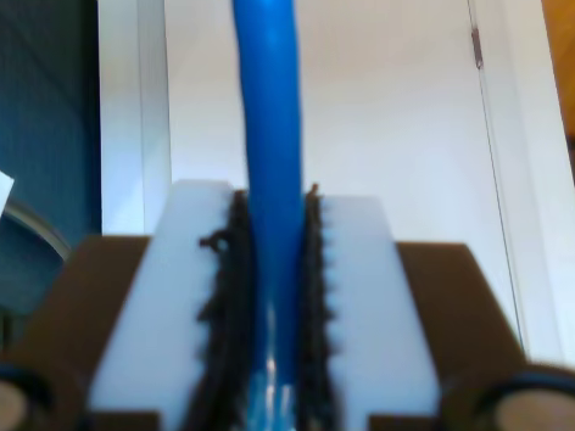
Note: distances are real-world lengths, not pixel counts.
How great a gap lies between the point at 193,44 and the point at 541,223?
0.862 m

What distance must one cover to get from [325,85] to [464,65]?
32.1 cm

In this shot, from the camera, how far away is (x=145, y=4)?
1691 mm

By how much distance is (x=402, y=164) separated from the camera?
1612 mm

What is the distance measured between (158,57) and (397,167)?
0.585 meters

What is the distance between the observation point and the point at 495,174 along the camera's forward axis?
1624 mm

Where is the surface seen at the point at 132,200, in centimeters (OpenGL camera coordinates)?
(-33.2, 3.3, -159.2)

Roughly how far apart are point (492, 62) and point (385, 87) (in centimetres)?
25.7

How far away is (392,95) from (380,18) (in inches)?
7.34

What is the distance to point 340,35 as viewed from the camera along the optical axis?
65.90 inches

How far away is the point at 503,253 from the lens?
5.200ft

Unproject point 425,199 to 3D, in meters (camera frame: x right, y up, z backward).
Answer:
(0.298, 0.036, -1.597)

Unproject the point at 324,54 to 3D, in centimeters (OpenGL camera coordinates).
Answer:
(8.3, 36.2, -166.3)

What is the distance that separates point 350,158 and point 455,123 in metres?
0.251

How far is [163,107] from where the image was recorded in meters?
1.639

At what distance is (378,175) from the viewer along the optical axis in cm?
160.2

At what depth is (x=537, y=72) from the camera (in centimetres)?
169.2

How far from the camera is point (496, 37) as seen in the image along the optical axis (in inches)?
67.01
